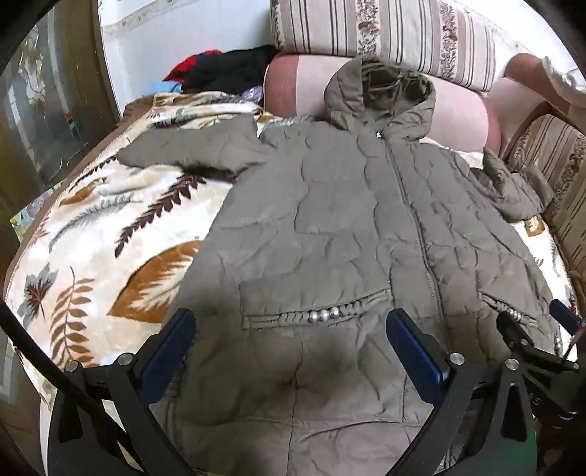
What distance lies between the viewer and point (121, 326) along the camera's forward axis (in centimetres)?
18.7

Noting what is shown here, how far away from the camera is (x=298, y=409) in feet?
0.44

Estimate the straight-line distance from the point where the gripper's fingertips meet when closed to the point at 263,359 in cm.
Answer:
6.9

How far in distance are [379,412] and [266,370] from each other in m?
0.10

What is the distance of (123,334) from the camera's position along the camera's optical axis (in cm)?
18.2

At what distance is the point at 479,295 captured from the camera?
18.8 centimetres

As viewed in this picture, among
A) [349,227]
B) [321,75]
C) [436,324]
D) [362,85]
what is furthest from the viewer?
[321,75]

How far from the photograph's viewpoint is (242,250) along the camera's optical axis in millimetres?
231

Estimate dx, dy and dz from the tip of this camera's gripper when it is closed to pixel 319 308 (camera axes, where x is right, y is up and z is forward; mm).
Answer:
(25, -20, 60)

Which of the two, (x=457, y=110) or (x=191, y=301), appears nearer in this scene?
(x=191, y=301)

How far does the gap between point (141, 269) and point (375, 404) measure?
28.7 cm

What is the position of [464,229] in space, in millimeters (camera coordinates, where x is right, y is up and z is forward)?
(257, 24, 261)

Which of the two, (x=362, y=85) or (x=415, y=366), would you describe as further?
(x=362, y=85)

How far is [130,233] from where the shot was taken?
0.27 m

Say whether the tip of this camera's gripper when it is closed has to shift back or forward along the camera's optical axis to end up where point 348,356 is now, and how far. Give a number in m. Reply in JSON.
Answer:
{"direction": "forward", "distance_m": 0.031}

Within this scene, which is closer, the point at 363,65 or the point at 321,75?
the point at 363,65

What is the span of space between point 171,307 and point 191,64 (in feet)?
2.87

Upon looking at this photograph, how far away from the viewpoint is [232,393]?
5.61 inches

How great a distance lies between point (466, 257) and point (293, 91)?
56.9 centimetres

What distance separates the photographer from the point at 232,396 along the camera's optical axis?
141mm

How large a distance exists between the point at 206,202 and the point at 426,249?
1.016ft

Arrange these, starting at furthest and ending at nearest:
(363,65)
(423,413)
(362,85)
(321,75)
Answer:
(321,75) → (362,85) → (363,65) → (423,413)

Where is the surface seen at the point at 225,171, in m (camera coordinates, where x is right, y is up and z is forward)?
(-0.098, 0.110, 0.314)

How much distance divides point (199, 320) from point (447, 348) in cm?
23.3

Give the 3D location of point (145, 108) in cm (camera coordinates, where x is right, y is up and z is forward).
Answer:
(-52.9, 49.5, 57.9)

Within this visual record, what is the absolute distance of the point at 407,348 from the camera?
0.268ft

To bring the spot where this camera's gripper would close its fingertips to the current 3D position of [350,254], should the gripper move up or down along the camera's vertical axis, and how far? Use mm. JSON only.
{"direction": "up", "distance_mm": 25}
